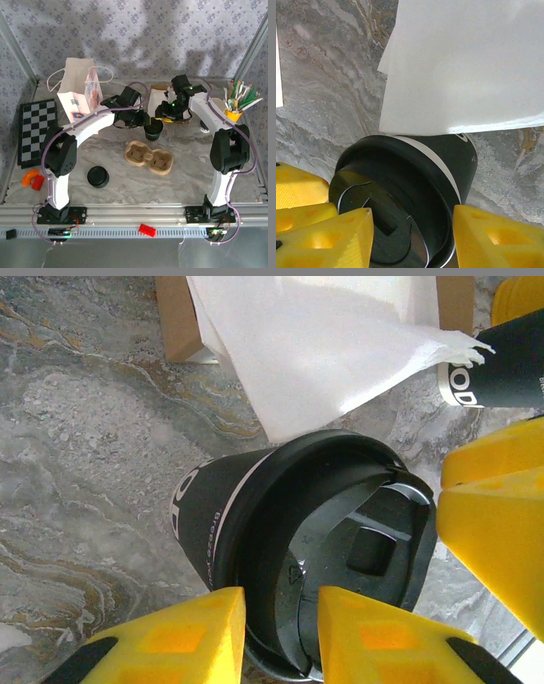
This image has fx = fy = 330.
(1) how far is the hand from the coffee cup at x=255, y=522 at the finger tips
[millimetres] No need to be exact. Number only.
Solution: 24
